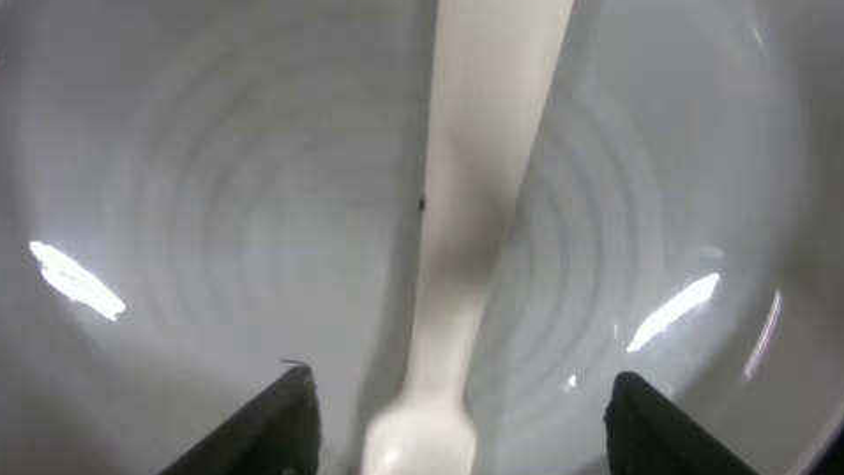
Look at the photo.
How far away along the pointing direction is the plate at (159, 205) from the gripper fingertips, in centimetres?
about 3.5 cm
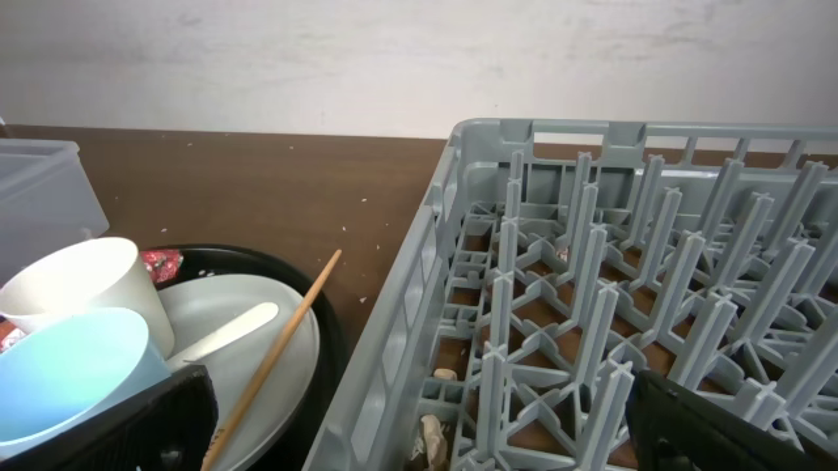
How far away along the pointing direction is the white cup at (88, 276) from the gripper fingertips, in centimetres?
about 18.1 cm
